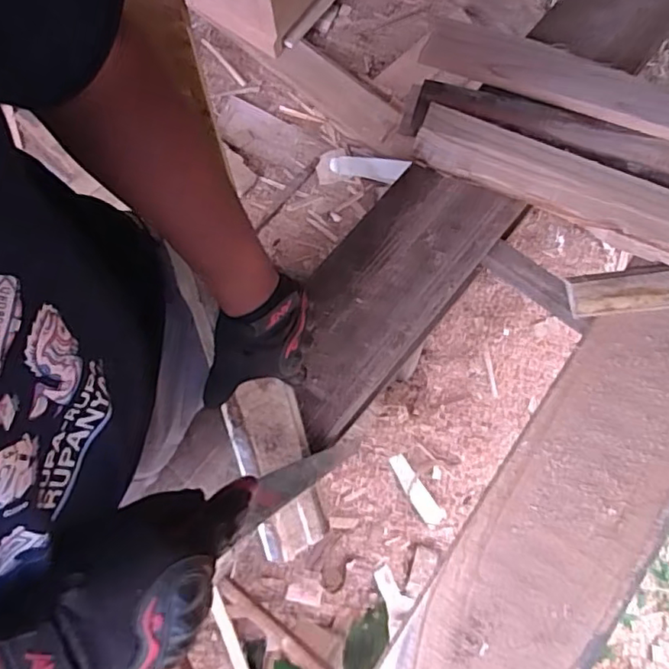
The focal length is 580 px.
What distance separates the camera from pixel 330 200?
1.440 metres

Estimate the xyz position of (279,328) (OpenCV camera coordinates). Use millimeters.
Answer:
(-50, -7, 529)

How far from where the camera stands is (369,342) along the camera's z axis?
2.361 ft

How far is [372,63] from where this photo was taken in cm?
147.2

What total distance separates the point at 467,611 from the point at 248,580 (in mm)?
817

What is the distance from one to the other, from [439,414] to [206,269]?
103.2 cm

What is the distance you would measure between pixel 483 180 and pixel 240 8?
0.921 m

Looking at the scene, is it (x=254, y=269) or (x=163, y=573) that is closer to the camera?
(x=163, y=573)

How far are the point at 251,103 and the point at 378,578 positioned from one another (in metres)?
1.249

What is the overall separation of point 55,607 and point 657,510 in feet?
2.040

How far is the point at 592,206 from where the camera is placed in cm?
68.8

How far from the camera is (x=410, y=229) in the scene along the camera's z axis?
740 mm

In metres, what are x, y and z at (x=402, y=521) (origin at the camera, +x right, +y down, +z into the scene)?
(0.167, 0.457, 1.478)

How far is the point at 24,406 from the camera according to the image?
0.939ft

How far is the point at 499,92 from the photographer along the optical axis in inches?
29.52

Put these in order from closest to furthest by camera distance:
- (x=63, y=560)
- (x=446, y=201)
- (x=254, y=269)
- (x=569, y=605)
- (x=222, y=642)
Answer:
(x=63, y=560) → (x=254, y=269) → (x=569, y=605) → (x=446, y=201) → (x=222, y=642)

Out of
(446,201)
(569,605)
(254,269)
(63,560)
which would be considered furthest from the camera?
(446,201)

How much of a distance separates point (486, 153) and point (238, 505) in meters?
0.501

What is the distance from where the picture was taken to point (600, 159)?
0.704 m

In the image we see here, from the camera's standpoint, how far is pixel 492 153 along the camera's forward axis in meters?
0.697

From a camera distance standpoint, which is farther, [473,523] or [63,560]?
[473,523]

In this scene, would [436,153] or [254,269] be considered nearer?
[254,269]

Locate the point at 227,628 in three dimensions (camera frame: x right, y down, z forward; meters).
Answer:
(-0.231, 0.627, 1.319)
